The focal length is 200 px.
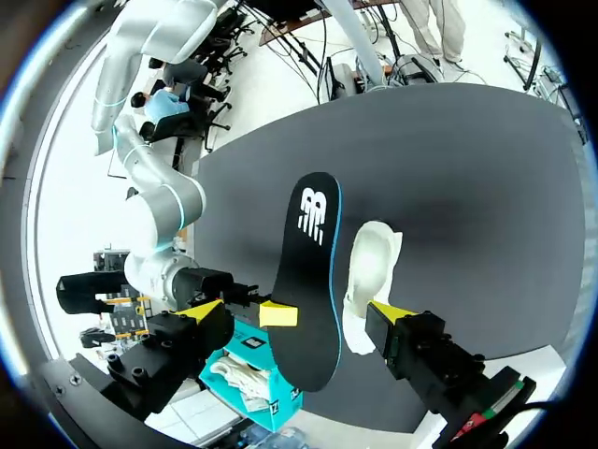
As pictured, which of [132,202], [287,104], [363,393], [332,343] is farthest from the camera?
[287,104]

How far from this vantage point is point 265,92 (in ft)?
5.626

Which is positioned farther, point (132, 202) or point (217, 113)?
point (217, 113)

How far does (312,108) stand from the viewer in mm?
504

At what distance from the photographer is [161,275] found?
0.795 feet

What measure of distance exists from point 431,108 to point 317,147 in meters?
0.322

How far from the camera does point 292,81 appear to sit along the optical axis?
152.1cm

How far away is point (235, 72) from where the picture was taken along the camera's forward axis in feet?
6.984

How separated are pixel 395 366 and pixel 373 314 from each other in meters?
0.033

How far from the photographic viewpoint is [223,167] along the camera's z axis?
28.36 inches

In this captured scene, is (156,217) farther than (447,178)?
No

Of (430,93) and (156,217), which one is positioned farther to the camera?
(430,93)

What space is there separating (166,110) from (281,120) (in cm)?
178.9

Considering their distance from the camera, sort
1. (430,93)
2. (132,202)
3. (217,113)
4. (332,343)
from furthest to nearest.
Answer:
(217,113) > (430,93) > (132,202) > (332,343)

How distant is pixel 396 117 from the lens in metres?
0.372

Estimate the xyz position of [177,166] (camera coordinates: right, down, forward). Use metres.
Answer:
(-2.049, -1.069, 2.826)

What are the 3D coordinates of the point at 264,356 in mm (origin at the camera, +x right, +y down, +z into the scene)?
(-83, 325, 424)

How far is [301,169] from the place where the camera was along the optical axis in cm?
51.8

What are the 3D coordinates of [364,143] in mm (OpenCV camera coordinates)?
(161, -204, 420)

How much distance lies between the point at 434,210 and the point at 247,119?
205.7 cm

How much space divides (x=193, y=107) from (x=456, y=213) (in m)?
2.525

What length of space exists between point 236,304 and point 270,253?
0.353m

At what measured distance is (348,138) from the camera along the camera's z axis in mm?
444
